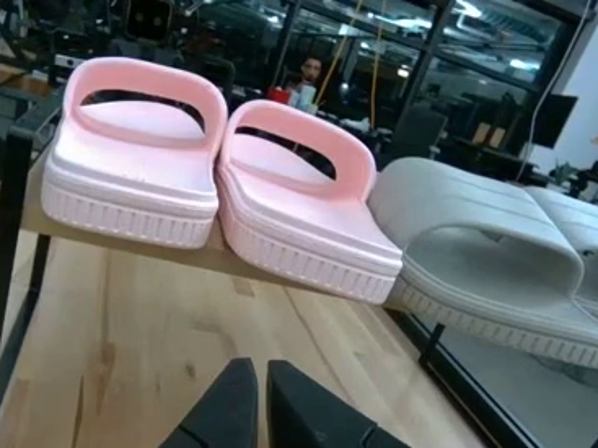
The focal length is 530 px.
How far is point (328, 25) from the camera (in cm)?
435.4
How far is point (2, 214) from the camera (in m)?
0.224
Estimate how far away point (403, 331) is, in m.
0.640
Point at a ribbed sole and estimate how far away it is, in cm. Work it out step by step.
Location: (79, 210)
Edge pixels: (42, 196), (206, 235)
Size in pixels = √((206 − 42)² + (235 − 196)²) = 169 px
Actual size ≈ 6.7 cm
Depth = focal length × actual size ÷ size in pixels = 530 × 6.7 ÷ 169 = 21.0 cm
